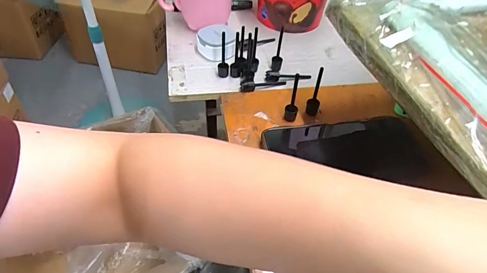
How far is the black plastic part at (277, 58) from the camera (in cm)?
45.8
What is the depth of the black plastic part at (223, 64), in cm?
43.4
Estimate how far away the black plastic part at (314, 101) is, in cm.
39.4
